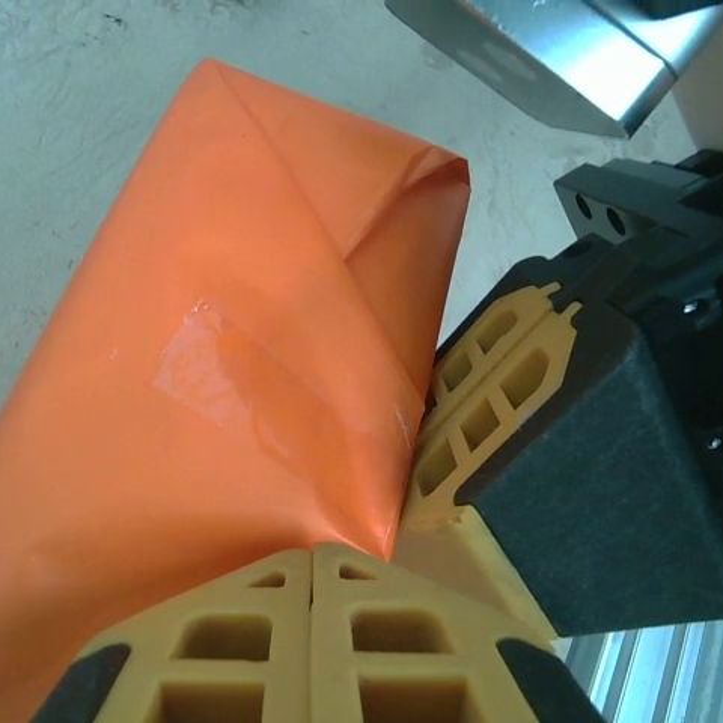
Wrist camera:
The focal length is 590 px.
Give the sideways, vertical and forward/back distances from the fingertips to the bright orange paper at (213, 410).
1.6 cm left, 2.3 cm up, 1.2 cm forward
